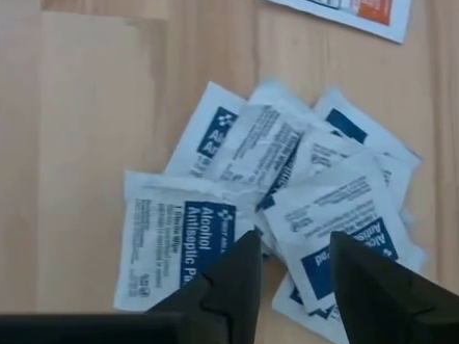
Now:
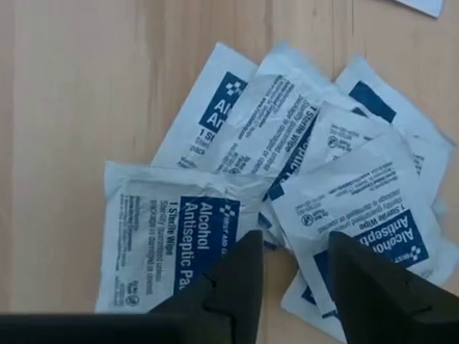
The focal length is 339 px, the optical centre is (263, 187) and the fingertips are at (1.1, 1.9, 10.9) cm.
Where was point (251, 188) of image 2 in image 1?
[246, 194]
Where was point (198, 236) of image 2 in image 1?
[201, 237]
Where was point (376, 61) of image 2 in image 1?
[349, 89]
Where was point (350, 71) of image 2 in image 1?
[326, 99]
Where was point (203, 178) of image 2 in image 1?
[203, 185]
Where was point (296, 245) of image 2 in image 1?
[285, 250]
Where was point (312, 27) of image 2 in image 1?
[293, 60]
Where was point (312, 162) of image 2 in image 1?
[298, 176]
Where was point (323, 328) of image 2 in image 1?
[310, 327]
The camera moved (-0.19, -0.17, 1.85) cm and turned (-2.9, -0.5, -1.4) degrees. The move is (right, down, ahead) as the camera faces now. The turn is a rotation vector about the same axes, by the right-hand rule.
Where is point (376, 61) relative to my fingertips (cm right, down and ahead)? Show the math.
In image 1: (349, 89)
Lens distortion: small
With the camera's turn undone = (349, 89) rotated by (2.9, 0.5, 1.4) degrees = (356, 72)
Disparity in x = 356 − 376 = -20 px
Pixels from centre = 356 − 263 = 93 px
Depth = (focal length × move right − pixels from centre × move ahead) ÷ disparity = (339 × (-0.19) − 93 × 1.85) ÷ (-20) = (-64.41 − 172.05) ÷ (-20) = -236.46 ÷ (-20) = 11.8 cm
Right of the camera = (x − centre x) × depth ÷ focal length = (376 − 263) × 11.8 ÷ 339 = 3.9 cm
Down from the camera = (y − centre y) × depth ÷ focal length = (61 − 187) × 11.8 ÷ 339 = -4.4 cm
Offset = (right, down, depth) − fingertips = (3.9, -4.4, 11.8) − (1.1, 1.9, 10.9) = (2.8, -6.3, 0.9) cm
Between the fingers? no
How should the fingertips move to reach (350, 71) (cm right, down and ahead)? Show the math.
In image 1: (326, 99)
Lens distortion: small
With the camera's turn undone = (326, 99) rotated by (2.9, 0.5, 1.4) degrees = (332, 82)
Disparity in x = 332 − 350 = -18 px
Pixels from centre = 332 − 263 = 69 px
Depth = (focal length × move right − pixels from centre × move ahead) ÷ disparity = (339 × (-0.19) − 69 × 1.85) ÷ (-18) = (-64.41 − 127.65) ÷ (-18) = -192.06 ÷ (-18) = 10.7 cm
Right of the camera = (x − centre x) × depth ÷ focal length = (350 − 263) × 10.7 ÷ 339 = 2.7 cm
Down from the camera = (y − centre y) × depth ÷ focal length = (71 − 187) × 10.7 ÷ 339 = -3.7 cm
Offset = (right, down, depth) − fingertips = (2.7, -3.7, 10.7) − (1.1, 1.9, 10.9) = (1.6, -5.6, -0.2) cm
Between the fingers? no
